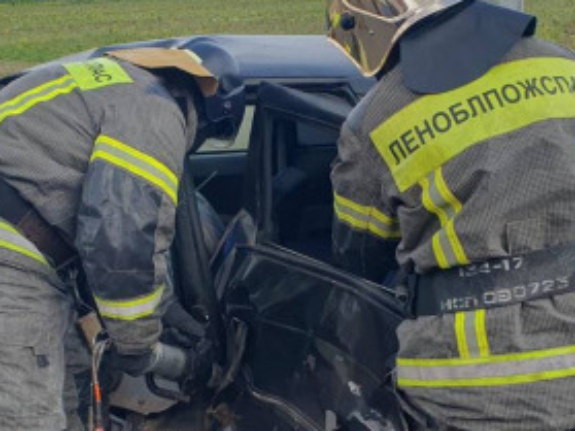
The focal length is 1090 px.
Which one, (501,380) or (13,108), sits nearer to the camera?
(501,380)

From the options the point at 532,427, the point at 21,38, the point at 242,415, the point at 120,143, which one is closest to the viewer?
the point at 532,427

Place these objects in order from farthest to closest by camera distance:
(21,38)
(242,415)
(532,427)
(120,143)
(21,38), (242,415), (120,143), (532,427)

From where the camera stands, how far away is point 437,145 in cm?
210

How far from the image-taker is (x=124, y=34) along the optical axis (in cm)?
2803

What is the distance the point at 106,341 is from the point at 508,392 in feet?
4.36

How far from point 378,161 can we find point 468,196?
232 mm

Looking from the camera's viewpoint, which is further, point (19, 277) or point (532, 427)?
point (19, 277)

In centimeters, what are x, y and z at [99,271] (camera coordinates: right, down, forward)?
(-46, 14, 266)

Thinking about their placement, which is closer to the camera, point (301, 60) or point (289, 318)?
point (289, 318)

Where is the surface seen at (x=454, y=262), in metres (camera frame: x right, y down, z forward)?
(0.33, 0.09, 2.14)

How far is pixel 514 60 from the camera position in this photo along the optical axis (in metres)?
2.14

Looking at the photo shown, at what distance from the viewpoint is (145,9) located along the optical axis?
147 feet

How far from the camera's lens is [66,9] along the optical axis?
49.9 metres

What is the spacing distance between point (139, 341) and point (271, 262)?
1.52 feet

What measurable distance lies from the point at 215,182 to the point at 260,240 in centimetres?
72

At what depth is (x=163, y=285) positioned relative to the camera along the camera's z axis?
2819 millimetres

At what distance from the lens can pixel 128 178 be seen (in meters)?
2.64

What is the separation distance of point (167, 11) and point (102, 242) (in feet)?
126

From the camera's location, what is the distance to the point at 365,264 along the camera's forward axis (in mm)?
2526

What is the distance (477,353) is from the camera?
212 cm

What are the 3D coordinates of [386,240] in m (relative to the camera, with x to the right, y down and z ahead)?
(0.22, 0.05, 2.40)

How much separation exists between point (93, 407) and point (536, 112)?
5.22 ft
